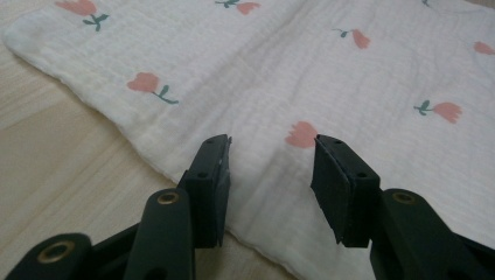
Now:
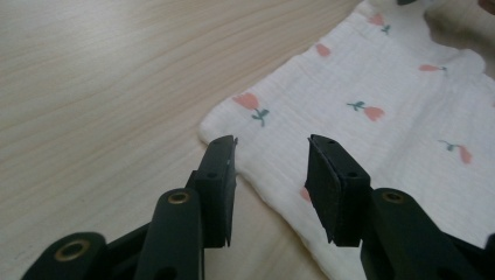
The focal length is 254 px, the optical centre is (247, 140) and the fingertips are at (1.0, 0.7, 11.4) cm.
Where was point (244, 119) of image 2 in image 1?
[72, 24]
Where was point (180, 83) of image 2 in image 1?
out of view
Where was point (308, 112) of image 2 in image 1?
[163, 13]
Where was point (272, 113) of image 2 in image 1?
[113, 17]
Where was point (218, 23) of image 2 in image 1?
out of view
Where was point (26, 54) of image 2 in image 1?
out of view
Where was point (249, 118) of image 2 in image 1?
[79, 23]
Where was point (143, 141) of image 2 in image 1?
out of view
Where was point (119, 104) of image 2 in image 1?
out of view
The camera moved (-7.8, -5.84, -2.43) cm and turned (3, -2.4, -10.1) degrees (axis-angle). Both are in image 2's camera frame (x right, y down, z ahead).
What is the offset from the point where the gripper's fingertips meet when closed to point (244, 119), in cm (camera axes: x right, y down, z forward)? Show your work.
In image 1: (72, 24)
Lens distortion: small
Corrected for the turn = (72, 24) rotated by (-3, 2.4, 10.1) degrees = (112, 16)
Parallax in x = 112 - 244 = -132 px
Pixels from centre = 112 - 247 = -135 px
Depth = (focal length × move right - pixels from centre × move ahead) / parallax = (254 × (-7.8) - (-135) × (-2.43)) / (-132) = (-1981.2 - 328.05) / (-132) = -2309.25 / (-132) = 17.5 cm
Right of the camera = (x - centre x) × depth / focal length = (244 - 247) × 17.5 / 254 = -0.2 cm
Down from the camera = (y - centre y) × depth / focal length = (119 - 140) × 17.5 / 254 = -1.4 cm
From the fingertips = (right, down, depth) - fingertips = (-0.2, -1.4, 17.5) - (1.0, 0.7, 11.4) = (-1.2, -2.1, 6.1) cm
Between the fingers? no
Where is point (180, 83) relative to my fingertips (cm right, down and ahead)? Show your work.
In image 1: out of view, so can't triangulate
Estimated depth ≈ 17.6 cm
Right of the camera = (x - centre x) × depth / focal length = (180 - 247) × 17.6 / 254 = -4.6 cm
Down from the camera = (y - centre y) × depth / focal length = (83 - 140) × 17.6 / 254 = -3.9 cm
From the fingertips = (right, down, depth) - fingertips = (-4.6, -3.9, 17.6) - (1.0, 0.7, 11.4) = (-5.6, -4.6, 6.2) cm
Between the fingers? no
